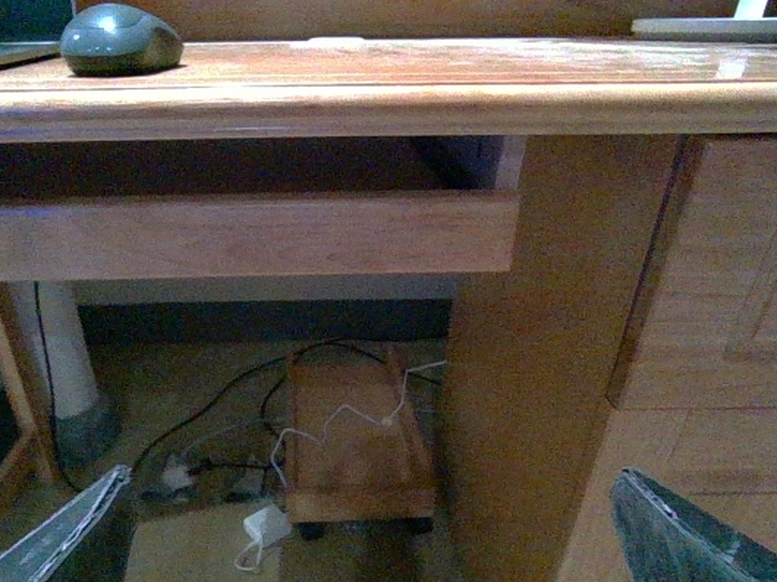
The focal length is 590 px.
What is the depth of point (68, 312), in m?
1.056
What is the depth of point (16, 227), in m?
0.333
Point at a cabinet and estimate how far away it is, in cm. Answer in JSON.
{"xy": [615, 412], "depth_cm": 43.6}
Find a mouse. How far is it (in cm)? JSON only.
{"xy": [119, 38], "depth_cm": 35.8}
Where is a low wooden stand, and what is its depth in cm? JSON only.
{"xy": [358, 447], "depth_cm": 107.3}
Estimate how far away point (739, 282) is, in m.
0.373
